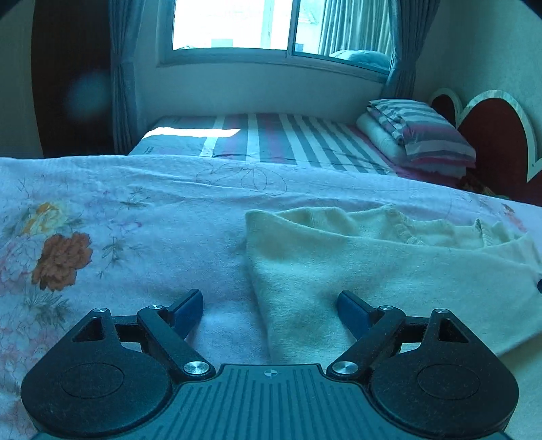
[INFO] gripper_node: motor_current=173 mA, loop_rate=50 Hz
(1) Is the distance from the camera to the point located at (389, 270) smaller than the distance from the camera to the striped sheet located at (288, 138)?
Solution: yep
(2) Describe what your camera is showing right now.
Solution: A pale folded cloth lies on a flower-patterned bedspread in front of black gripper fingers, with a striped bed beneath a window in the background.
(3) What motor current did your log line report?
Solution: The motor current reported was 173 mA.
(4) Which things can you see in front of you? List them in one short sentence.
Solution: I can see a pale cloth, a flowered bedspread, a striped bed, striped bedding, a window, curtains and black gripper fingers.
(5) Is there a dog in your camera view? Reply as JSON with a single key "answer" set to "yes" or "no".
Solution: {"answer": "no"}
(6) In this photo, does the pale flowered blanket located at (101, 210) lie less than 9.2 cm from the point the shot was taken from?
Solution: nope
(7) The spot at (362, 73) is how far from the camera?
Solution: 146.3 cm
